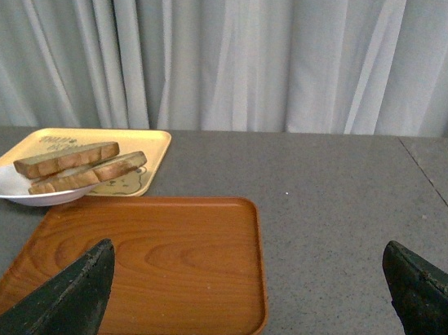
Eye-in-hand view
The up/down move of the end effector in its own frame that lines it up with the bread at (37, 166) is 0.14 meters down.
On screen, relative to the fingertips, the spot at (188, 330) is lower.
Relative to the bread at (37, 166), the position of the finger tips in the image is lower.
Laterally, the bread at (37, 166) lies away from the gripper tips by 0.26 meters to the left.
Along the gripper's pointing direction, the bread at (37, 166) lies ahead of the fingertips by 0.31 meters.
